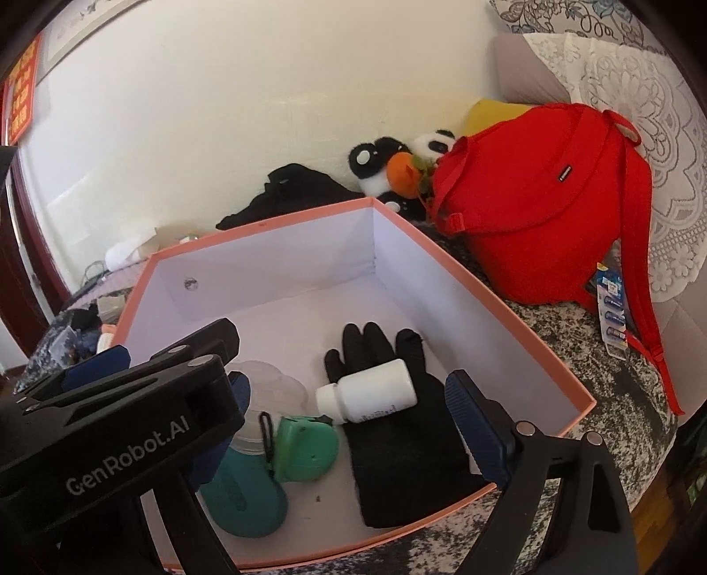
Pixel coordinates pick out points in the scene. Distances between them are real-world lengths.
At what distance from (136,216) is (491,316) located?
2.909ft

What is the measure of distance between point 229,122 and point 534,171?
2.218 feet

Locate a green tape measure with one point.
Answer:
[305, 447]

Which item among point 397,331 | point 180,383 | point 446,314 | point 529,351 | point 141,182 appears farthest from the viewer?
point 141,182

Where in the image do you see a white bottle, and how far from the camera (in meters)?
(371, 392), 0.221 meters

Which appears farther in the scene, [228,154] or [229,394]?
[228,154]

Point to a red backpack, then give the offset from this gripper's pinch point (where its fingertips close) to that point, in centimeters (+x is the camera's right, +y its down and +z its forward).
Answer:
[544, 212], offset (29.4, -16.9, 18.4)

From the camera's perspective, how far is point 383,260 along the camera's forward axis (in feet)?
1.24

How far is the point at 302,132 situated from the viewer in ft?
1.94

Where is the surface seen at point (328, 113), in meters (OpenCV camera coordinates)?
(-0.050, -0.477, 0.574)

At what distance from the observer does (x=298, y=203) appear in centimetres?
62.3

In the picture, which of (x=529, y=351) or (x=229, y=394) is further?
(x=529, y=351)

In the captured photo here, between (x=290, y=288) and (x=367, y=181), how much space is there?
0.36 metres

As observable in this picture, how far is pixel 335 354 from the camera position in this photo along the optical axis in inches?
11.76

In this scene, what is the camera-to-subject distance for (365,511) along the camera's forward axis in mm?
158

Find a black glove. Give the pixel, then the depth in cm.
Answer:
(398, 425), 21.6 cm

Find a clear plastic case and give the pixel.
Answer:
(265, 398)

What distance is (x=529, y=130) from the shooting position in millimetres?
326

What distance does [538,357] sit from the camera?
0.491 ft

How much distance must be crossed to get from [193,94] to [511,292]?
2.714ft

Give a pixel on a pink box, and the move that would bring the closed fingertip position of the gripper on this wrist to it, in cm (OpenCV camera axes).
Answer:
[499,305], offset (11.3, -3.3, 5.2)

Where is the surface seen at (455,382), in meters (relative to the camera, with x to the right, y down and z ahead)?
(0.043, 0.032, 0.098)

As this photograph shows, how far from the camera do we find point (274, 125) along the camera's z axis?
565 millimetres
